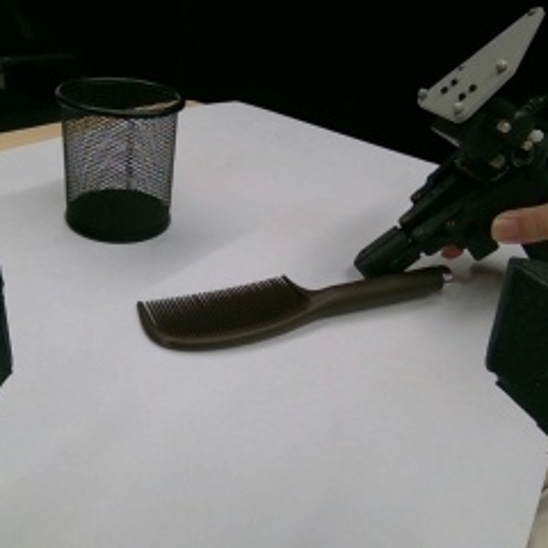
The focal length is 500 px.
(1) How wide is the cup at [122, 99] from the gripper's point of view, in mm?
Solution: 75
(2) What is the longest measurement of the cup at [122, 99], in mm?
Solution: 126
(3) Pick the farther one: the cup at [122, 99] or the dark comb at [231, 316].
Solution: cup
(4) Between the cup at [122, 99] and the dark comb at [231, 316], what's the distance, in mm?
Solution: 191
